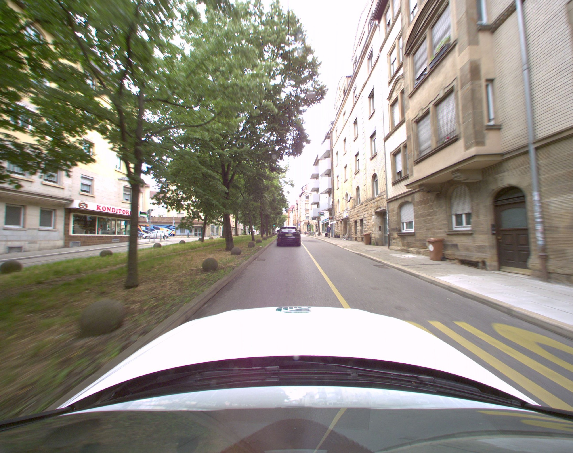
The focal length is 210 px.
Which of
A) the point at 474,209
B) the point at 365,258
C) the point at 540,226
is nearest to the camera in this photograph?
the point at 540,226

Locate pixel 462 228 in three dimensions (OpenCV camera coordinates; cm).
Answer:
(666, 13, 829)

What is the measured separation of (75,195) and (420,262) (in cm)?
2602

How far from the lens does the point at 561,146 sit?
200 inches

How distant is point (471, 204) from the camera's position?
7.62 metres

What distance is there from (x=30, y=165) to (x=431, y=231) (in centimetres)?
1406

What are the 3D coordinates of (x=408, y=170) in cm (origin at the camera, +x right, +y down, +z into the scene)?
(558, -253, 1013)

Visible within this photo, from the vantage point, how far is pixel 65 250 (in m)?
16.6

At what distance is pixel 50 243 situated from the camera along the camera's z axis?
16459mm

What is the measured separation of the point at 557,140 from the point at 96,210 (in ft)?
91.5

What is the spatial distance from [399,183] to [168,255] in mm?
13416

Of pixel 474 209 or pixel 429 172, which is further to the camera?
pixel 429 172

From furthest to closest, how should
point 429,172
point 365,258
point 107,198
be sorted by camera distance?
point 107,198 > point 365,258 > point 429,172

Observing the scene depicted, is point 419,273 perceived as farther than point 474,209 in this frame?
No

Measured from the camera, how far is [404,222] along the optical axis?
12.5 meters

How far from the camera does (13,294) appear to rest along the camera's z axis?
4686 mm

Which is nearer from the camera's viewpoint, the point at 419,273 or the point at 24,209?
the point at 419,273

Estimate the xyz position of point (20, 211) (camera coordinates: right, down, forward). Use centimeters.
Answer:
(-1874, -93, 1489)

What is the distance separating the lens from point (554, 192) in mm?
5231

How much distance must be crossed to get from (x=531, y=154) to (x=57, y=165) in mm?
12791

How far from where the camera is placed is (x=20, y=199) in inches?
572

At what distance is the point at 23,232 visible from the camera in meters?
14.8

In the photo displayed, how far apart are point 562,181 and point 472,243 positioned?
3054 millimetres
